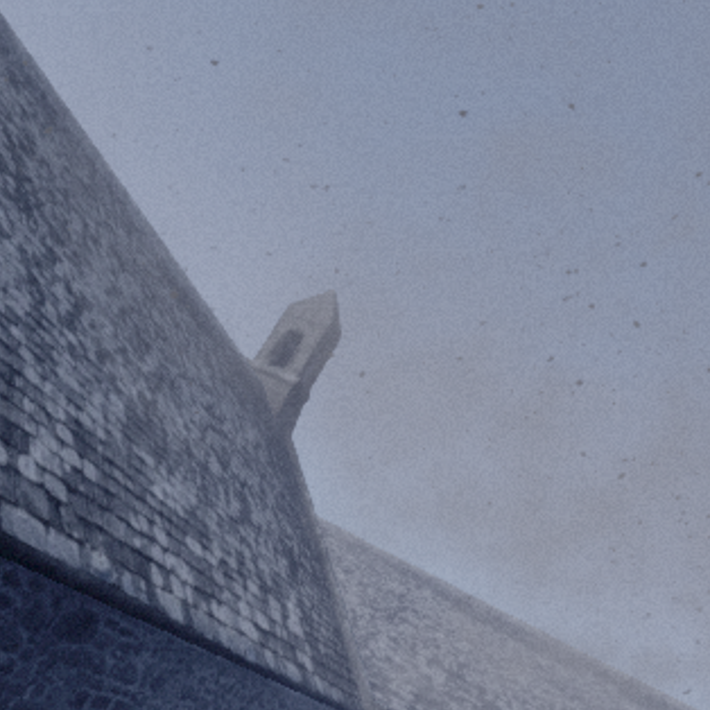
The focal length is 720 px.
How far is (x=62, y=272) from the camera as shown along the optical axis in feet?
31.3

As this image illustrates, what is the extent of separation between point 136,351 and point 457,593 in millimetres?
26161

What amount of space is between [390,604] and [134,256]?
2292 cm

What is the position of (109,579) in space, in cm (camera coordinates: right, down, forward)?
(-263, 236, 760)

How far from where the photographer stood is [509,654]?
101 feet

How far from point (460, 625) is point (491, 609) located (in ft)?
6.79

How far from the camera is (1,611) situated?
655cm

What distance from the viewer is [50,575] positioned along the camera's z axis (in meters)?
6.73

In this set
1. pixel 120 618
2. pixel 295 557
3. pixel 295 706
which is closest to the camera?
pixel 120 618

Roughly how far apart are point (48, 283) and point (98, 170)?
550 centimetres

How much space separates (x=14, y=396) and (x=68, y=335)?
1979 mm

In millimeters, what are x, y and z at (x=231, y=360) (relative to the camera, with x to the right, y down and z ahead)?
(-3295, 112, 18683)

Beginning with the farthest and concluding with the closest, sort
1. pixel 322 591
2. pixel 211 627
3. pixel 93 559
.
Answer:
pixel 322 591
pixel 211 627
pixel 93 559

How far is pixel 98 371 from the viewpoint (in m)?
9.44

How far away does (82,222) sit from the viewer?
447 inches

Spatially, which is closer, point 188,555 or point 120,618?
point 120,618

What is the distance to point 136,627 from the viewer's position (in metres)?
8.56

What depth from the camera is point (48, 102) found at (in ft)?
39.9

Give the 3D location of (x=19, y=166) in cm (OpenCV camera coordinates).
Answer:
(-471, -264, 965)

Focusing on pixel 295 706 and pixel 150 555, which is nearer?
pixel 150 555

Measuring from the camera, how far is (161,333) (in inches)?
518

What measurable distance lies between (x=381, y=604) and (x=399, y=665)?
3570 mm

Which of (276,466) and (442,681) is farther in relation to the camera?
(442,681)
